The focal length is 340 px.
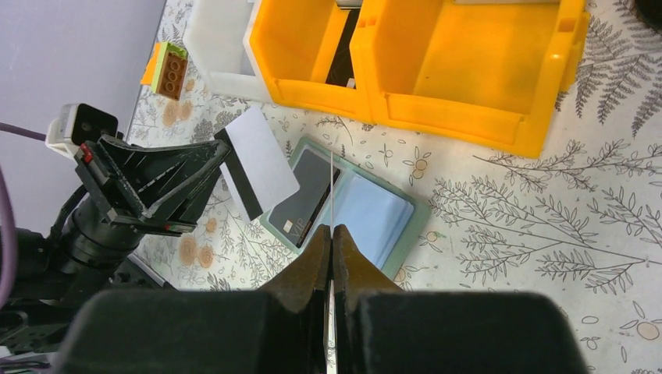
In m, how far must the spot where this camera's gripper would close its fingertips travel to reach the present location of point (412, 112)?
0.131

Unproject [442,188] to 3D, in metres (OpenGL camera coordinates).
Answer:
(0.084, 0.001, -0.264)

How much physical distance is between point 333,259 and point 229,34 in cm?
38.6

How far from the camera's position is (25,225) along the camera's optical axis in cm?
59.7

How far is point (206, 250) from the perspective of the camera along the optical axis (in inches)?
16.50

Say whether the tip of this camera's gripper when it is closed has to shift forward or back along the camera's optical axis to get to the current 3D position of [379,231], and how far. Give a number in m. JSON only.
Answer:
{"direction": "forward", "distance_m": 0.129}

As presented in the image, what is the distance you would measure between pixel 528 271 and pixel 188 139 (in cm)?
44.0

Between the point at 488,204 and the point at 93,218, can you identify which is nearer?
the point at 488,204

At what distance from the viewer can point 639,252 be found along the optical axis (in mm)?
193

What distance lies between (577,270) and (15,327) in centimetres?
44.1

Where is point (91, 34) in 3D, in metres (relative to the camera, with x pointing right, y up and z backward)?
(-0.430, 0.277, -0.592)

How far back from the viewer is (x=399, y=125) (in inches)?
10.02

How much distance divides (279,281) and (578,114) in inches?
9.13

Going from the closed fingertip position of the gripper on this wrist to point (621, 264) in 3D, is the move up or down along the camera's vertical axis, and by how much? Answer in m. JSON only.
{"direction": "down", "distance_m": 0.025}

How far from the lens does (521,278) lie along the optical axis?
8.85 inches

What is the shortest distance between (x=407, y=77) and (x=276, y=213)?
182 millimetres

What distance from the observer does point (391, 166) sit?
0.291 meters

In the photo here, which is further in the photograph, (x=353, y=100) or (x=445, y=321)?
(x=353, y=100)

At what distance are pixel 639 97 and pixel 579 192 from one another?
0.214ft

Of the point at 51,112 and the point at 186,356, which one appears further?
the point at 51,112

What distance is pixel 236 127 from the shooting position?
0.914 feet

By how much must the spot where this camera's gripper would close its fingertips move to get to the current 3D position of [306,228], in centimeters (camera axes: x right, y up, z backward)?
(-2.6, -1.8, -17.2)

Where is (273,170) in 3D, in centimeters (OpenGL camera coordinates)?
(-4.6, 1.6, -25.8)

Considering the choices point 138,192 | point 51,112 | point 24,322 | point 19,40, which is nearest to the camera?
point 138,192

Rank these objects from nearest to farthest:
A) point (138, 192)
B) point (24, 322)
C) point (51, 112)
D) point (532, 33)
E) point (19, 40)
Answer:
point (532, 33) → point (138, 192) → point (24, 322) → point (19, 40) → point (51, 112)

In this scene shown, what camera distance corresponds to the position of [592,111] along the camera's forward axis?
0.707 ft

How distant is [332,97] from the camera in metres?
0.287
